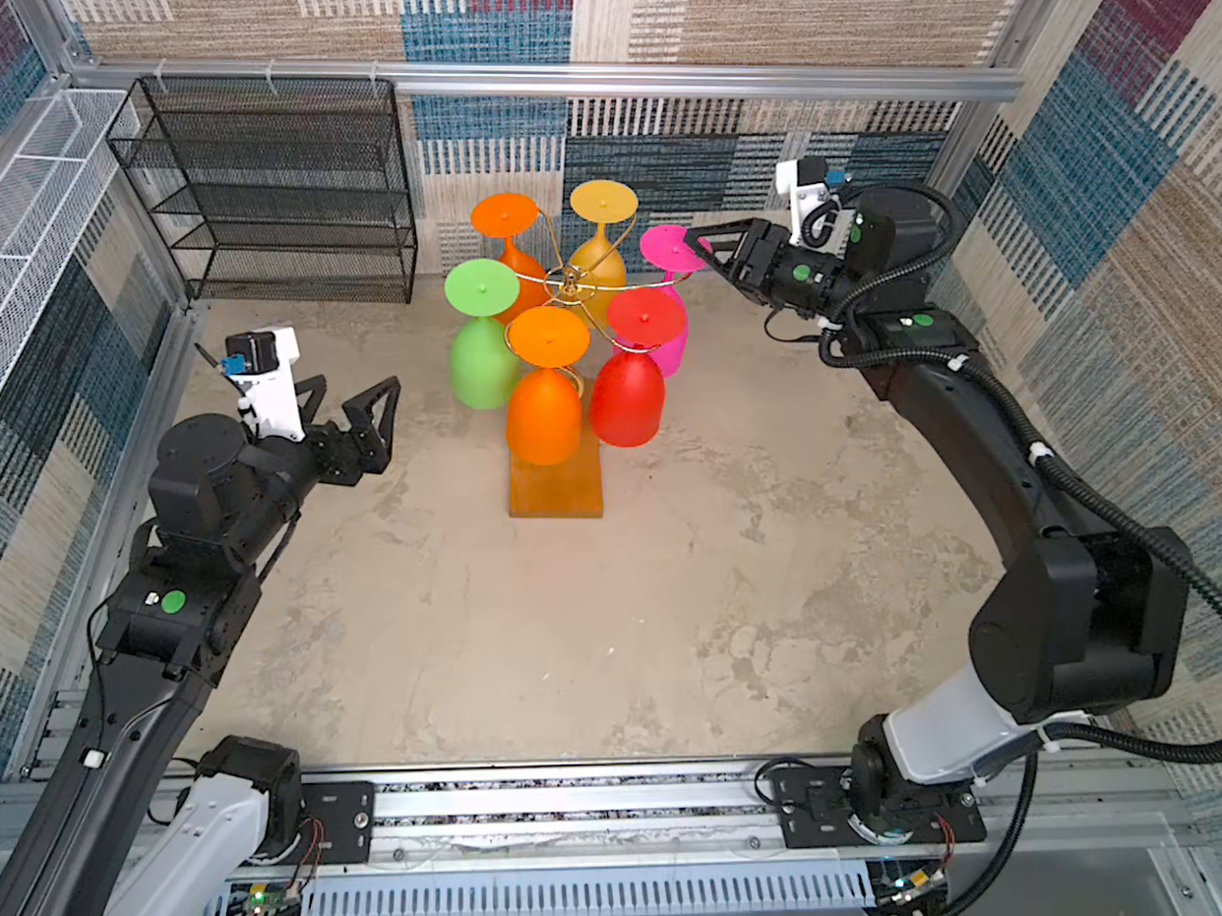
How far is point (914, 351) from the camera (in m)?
0.592
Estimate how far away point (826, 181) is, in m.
0.723
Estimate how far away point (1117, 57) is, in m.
0.812
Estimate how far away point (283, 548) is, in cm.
62.8
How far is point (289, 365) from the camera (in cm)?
59.7
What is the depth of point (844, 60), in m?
0.991
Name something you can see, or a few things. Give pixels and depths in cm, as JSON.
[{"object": "yellow wine glass", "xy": [597, 272], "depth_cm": 90.1}, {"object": "red wine glass", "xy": [628, 383], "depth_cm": 77.7}, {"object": "green wine glass", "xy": [481, 290], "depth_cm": 75.2}, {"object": "gold wire glass rack", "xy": [568, 277], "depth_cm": 77.7}, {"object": "black mesh shelf", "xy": [260, 189], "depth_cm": 112.6}, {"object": "orange wooden rack base", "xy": [574, 489], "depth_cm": 97.0}]
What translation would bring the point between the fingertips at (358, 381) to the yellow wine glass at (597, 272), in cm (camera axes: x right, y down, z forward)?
24.7, -12.4, 20.2
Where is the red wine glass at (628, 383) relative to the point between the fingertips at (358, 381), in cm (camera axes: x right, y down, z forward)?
26.4, 0.5, 7.8
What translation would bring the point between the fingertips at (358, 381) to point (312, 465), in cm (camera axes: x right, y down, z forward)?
-1.9, 6.5, -9.1
